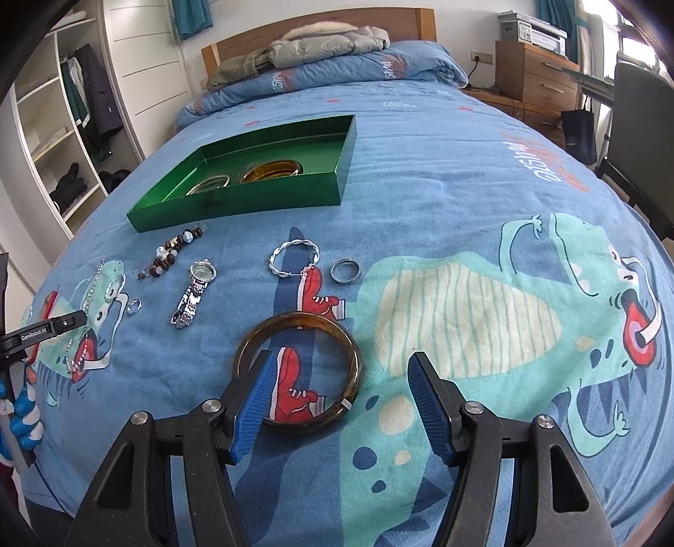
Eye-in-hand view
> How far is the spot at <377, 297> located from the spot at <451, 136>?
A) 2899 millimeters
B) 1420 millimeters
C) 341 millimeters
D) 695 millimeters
C) 341 millimeters
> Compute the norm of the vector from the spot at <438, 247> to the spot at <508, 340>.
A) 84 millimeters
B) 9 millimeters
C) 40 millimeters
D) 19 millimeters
A) 84 millimeters
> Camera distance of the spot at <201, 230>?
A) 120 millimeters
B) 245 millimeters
B) 245 millimeters
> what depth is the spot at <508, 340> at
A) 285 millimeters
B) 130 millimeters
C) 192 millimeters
B) 130 millimeters
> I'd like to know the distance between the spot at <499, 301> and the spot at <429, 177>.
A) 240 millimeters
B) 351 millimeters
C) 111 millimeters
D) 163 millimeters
D) 163 millimeters
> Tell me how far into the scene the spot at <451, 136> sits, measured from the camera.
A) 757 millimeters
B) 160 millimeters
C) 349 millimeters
C) 349 millimeters
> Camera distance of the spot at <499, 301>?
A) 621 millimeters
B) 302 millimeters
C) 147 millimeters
C) 147 millimeters
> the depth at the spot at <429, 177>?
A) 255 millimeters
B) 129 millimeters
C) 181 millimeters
A) 255 millimeters
